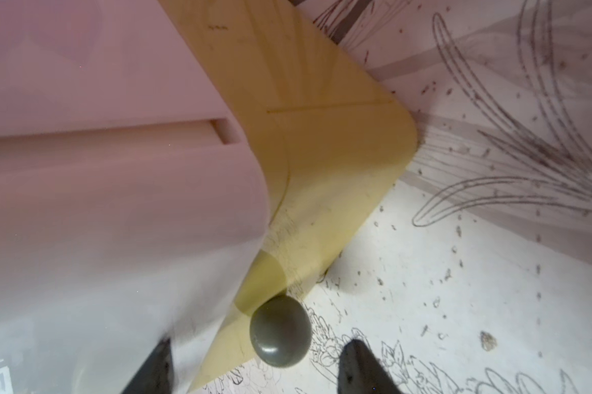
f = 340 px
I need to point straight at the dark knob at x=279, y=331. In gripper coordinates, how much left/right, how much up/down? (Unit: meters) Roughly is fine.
The alignment correction needed for the dark knob at x=279, y=331 in the gripper's frame is 0.01 meters right and 0.04 meters down.
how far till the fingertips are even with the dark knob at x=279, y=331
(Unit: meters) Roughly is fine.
Projected onto the approach axis, the distance from the fingertips to the dark knob at x=279, y=331 comes to 0.04 meters.
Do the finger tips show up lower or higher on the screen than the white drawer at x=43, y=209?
In the picture, the finger tips appear lower than the white drawer at x=43, y=209.
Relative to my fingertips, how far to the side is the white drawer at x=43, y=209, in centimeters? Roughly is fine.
Relative to the jaws, the side-to-side position of the white drawer at x=43, y=209 is 4 centimeters left.
